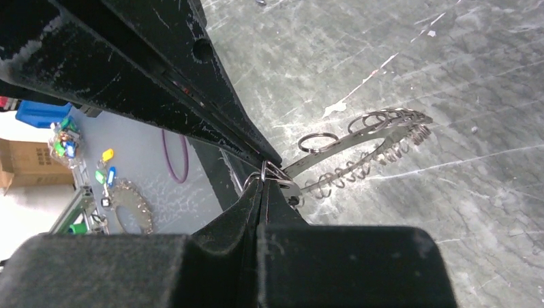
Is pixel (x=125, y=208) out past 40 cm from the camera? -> Yes.
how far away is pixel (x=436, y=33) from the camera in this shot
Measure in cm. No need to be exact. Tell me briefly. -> Measured from the camera, pixel (x=436, y=33) is 31 cm away.
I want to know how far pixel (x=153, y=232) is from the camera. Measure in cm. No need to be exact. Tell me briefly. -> The range from the camera to pixel (x=153, y=232) is 59 cm.
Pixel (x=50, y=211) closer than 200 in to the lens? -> Yes.
